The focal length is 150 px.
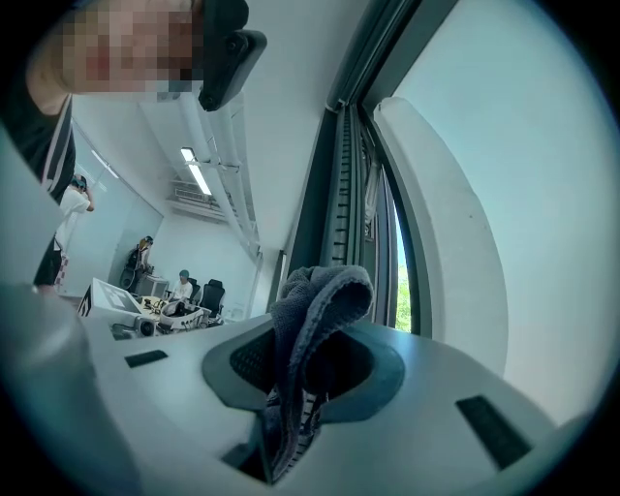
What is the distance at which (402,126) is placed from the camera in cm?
19.5

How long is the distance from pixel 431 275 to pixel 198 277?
13.241ft

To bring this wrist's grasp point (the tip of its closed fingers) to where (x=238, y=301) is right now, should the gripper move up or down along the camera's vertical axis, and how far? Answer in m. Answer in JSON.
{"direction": "down", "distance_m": 1.246}

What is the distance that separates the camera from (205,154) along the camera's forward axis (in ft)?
2.538

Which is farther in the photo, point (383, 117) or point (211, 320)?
point (211, 320)

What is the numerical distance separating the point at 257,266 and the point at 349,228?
3398 millimetres

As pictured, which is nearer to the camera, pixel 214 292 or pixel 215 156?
pixel 215 156

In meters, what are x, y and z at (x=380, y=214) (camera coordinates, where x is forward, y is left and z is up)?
(0.211, -0.109, 0.047)

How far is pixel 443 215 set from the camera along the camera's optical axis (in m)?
0.145

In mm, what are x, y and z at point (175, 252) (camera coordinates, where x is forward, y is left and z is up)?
(2948, 3384, -190)

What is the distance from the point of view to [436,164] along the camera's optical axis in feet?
0.488

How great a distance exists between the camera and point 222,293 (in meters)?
2.924

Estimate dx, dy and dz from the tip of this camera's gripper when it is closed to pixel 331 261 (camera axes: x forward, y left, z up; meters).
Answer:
(0.028, -0.027, 0.038)

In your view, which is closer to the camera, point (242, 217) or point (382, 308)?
point (382, 308)

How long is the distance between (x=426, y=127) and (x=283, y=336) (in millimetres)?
313

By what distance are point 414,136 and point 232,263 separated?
3.724 metres

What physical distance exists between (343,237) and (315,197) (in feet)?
0.233

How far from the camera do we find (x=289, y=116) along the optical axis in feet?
1.224

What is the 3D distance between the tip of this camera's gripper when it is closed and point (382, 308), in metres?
0.122

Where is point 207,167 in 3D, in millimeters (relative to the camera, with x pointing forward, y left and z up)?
(851, 727, 555)

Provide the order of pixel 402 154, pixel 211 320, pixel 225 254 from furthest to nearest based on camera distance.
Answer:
pixel 225 254 → pixel 211 320 → pixel 402 154

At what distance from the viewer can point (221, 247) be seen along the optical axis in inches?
129.45

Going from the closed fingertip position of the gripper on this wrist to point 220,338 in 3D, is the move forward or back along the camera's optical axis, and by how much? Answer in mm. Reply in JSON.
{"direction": "back", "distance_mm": 52}

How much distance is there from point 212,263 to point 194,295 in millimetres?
855

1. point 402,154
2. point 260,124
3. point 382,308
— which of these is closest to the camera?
point 382,308

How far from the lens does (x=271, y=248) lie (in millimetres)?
1847

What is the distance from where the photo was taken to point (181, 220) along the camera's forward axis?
10.450 ft
